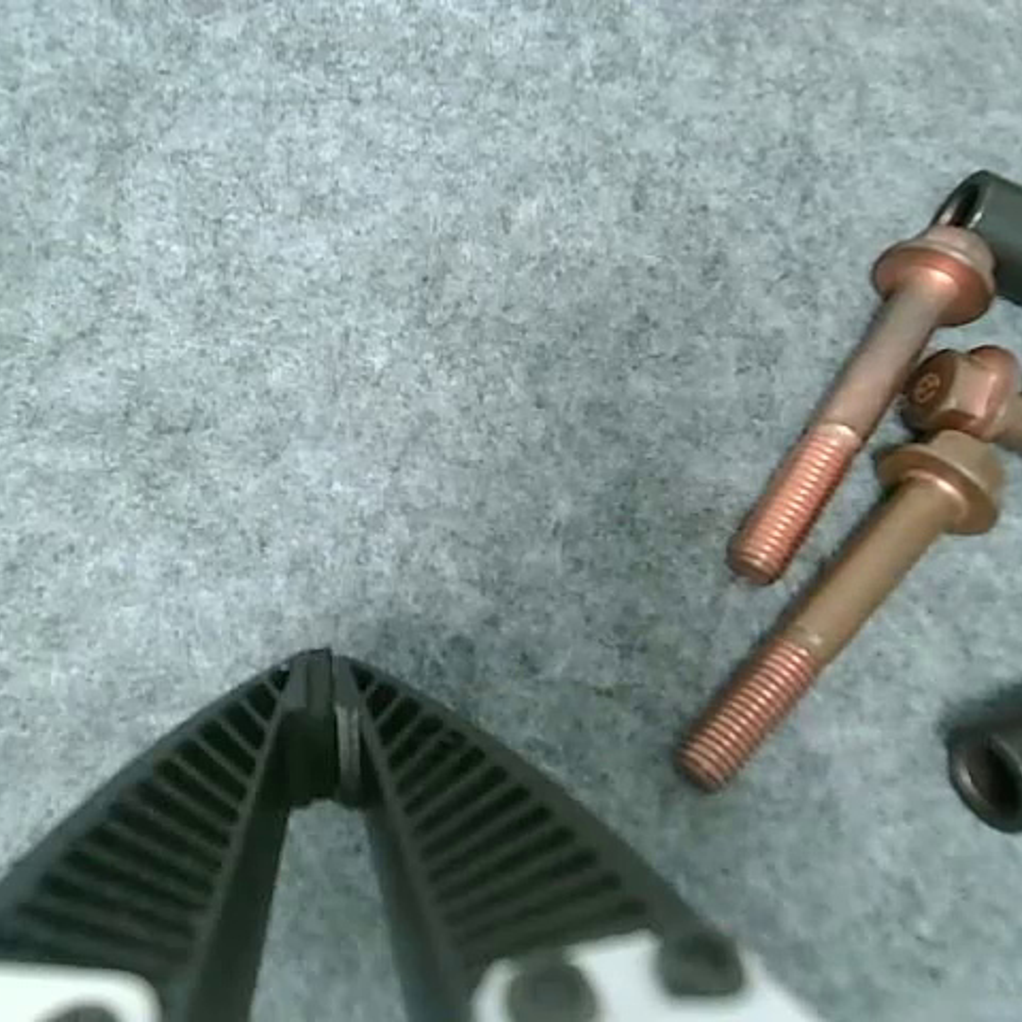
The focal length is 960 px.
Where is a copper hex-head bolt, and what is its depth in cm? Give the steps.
Location: (933, 277)
Opposite edges: (729, 547), (972, 232)
Span in the image = √((972 − 729)² + (547 − 232)²) = 398 px
True span ≈ 7.4 cm
Depth = focal length × true span ÷ span in the image = 960 × 7.4 ÷ 398 = 17.8 cm
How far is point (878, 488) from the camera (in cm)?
17.6
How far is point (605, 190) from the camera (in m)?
0.186
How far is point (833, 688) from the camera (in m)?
0.165
